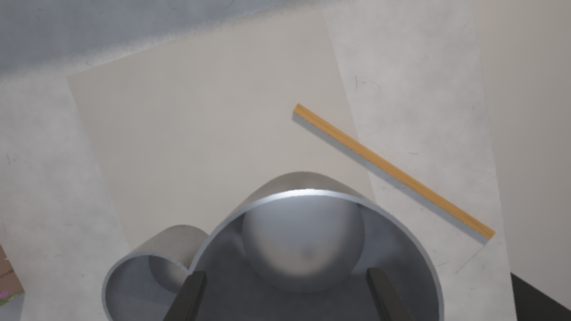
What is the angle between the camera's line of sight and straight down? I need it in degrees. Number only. 6
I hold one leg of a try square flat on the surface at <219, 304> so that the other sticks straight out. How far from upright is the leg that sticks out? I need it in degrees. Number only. 87
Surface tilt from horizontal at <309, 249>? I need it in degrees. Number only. 0
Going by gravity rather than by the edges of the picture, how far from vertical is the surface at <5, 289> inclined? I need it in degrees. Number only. 0
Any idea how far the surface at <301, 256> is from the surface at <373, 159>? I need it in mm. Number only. 122
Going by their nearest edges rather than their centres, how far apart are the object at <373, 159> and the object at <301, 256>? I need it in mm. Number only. 34
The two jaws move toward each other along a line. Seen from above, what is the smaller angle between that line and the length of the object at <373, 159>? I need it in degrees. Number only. 34
